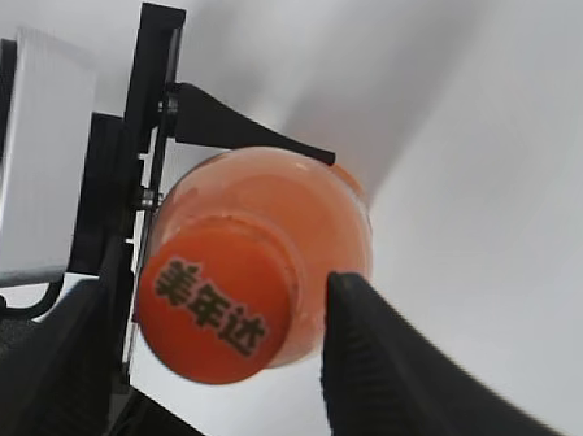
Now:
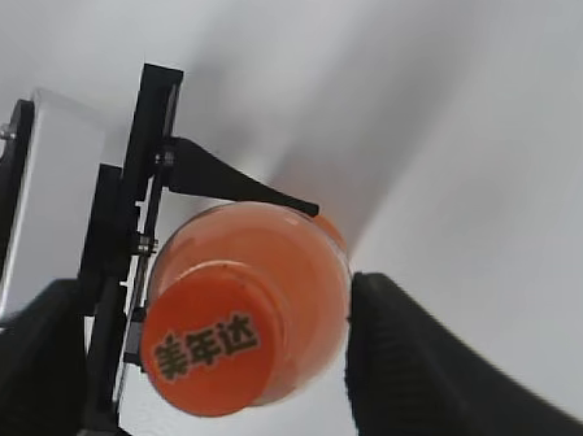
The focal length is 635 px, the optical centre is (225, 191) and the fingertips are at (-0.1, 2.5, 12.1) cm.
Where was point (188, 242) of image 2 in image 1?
[191, 192]
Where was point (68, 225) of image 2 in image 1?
[62, 178]
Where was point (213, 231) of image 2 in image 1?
[218, 180]
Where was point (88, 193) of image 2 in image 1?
[81, 145]
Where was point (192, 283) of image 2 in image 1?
[196, 236]
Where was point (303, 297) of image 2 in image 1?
[319, 251]
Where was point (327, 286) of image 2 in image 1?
[346, 236]
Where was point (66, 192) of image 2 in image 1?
[57, 143]
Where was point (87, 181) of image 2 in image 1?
[80, 130]
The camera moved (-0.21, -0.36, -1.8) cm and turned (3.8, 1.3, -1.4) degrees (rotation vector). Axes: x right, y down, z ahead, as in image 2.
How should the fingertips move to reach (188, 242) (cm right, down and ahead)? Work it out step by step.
Match in image 1: (191, 192)
Lens distortion: small
Without the rotation = (191, 192) rotated by (-3.8, -1.3, 1.4) degrees = (176, 233)
Disparity in x = 176 - 188 = -12 px
Pixels from centre = 176 - 225 = -49 px
Depth = (focal length * move right - pixels from centre * move ahead) / disparity = (635 * (-0.21) - (-49) * (-1.8)) / (-12) = (-133.35 - 88.2) / (-12) = -221.55 / (-12) = 18.5 cm
Right of the camera = (x - centre x) * depth / focal length = (188 - 225) * 18.5 / 635 = -1.1 cm
Down from the camera = (y - centre y) * depth / focal length = (242 - 191) * 18.5 / 635 = 1.5 cm
From the fingertips = (right, down, depth) - fingertips = (-1.1, 1.5, 18.5) - (-0.1, 2.5, 12.1) = (-1.0, -1.0, 6.4) cm
Would closing now pinch that exact spot? no
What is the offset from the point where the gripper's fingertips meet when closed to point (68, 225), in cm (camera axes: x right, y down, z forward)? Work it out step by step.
Match in image 1: (62, 178)
Lens distortion: small
Without the rotation = (62, 178) rotated by (-3.8, -1.3, 1.4) degrees = (46, 216)
Disparity in x = 46 - 68 = -22 px
Pixels from centre = 46 - 225 = -179 px
Depth = (focal length * move right - pixels from centre * move ahead) / disparity = (635 * (-0.21) - (-179) * (-1.8)) / (-22) = (-133.35 - 322.2) / (-22) = -455.55 / (-22) = 20.7 cm
Right of the camera = (x - centre x) * depth / focal length = (68 - 225) * 20.7 / 635 = -5.1 cm
Down from the camera = (y - centre y) * depth / focal length = (225 - 191) * 20.7 / 635 = 1.1 cm
From the fingertips = (right, down, depth) - fingertips = (-5.1, 1.1, 20.7) - (-0.1, 2.5, 12.1) = (-5.0, -1.4, 8.6) cm
Would closing now pinch that exact spot? no
